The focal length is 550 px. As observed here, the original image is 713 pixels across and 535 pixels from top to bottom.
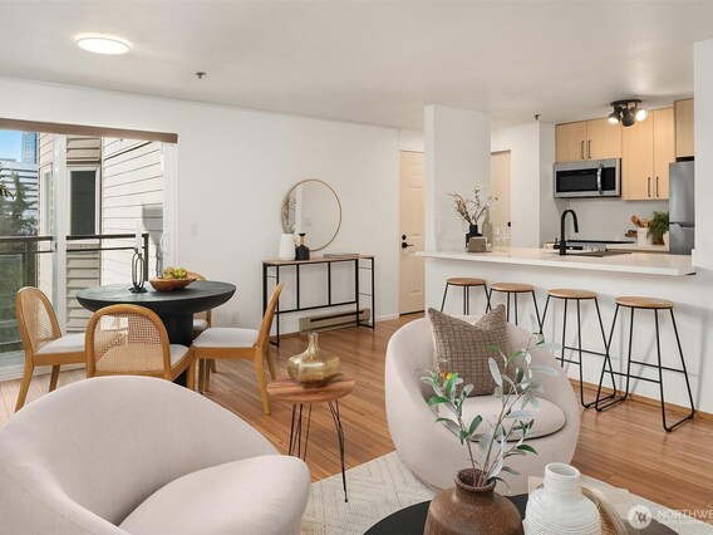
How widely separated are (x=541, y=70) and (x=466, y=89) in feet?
2.30

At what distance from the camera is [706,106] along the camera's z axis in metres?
3.51

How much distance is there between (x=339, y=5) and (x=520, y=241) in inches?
182

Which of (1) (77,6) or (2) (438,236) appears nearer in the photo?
(1) (77,6)

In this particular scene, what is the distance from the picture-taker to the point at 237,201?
17.7 feet

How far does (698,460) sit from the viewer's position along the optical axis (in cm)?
289

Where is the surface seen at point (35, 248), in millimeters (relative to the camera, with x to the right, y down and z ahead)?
(-2663, -162, 4502)

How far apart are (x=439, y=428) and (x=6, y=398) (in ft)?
10.6

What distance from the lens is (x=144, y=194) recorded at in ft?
17.2

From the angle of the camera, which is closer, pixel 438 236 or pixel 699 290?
pixel 699 290

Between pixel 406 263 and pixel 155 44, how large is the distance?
4204mm

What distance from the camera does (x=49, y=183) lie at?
459 cm

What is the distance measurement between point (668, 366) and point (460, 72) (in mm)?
2543

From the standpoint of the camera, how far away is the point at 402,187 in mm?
6870

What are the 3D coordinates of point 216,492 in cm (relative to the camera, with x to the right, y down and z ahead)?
(-40, 65, 158)

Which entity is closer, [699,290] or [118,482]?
[118,482]

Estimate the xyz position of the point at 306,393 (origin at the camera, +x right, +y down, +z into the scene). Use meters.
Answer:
(-0.20, 0.51, 2.21)

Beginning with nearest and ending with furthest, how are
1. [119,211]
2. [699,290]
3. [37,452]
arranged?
1. [37,452]
2. [699,290]
3. [119,211]

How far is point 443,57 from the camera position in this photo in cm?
380

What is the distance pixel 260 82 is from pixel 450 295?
256 centimetres

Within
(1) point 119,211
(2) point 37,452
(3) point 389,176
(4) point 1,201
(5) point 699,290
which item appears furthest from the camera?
(3) point 389,176

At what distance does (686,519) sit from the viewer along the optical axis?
7.47 feet

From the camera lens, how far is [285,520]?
148 centimetres
